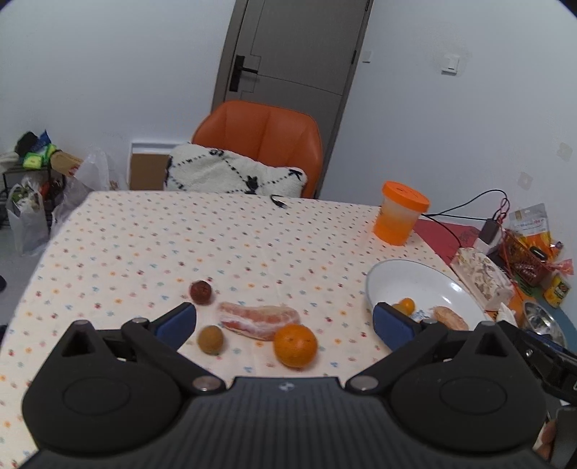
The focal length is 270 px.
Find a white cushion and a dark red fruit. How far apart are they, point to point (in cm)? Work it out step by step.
White cushion: pixel (230, 175), depth: about 82.9 cm
Dark red fruit: pixel (200, 290), depth: about 27.2 cm
Difference across the image: about 27.6 cm
Depth difference = 82.9 - 27.2 = 55.7 cm
Total distance = sqrt(difference across the image^2 + depth difference^2) = sqrt(27.6^2 + 55.7^2) = 62.2 cm
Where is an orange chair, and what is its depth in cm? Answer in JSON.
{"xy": [261, 140], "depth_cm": 93.7}
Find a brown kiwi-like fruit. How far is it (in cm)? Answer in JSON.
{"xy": [210, 339], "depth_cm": 22.5}
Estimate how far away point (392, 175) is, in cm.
129.0
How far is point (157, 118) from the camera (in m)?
1.359
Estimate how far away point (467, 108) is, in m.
0.820
